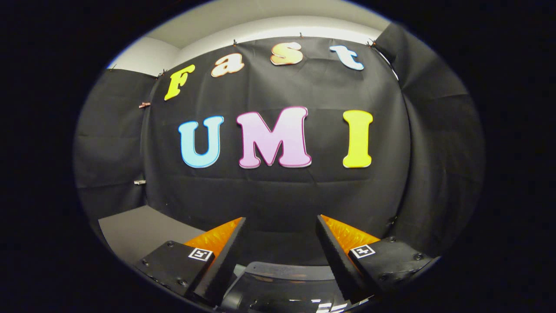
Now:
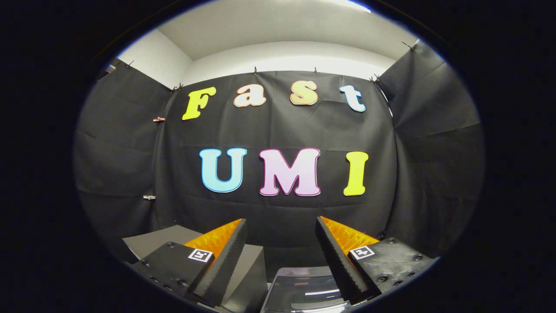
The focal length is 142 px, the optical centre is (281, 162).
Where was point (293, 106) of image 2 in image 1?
[274, 66]
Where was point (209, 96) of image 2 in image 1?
[188, 74]
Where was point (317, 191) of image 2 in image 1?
[307, 160]
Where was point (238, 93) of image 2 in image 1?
[215, 64]
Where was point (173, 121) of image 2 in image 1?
[157, 104]
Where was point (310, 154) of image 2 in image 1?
[296, 114]
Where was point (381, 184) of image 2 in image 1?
[391, 156]
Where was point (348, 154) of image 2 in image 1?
[346, 114]
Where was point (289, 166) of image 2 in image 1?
[270, 130]
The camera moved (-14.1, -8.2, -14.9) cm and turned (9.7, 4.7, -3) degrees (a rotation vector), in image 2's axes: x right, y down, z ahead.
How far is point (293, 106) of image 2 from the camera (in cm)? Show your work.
Match in image 1: (274, 66)
Lens distortion: too large to triangulate
Estimated depth ≈ 84.9 cm
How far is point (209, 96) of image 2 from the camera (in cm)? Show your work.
Match in image 1: (188, 74)
Lens distortion: too large to triangulate
Estimated depth ≈ 86.2 cm
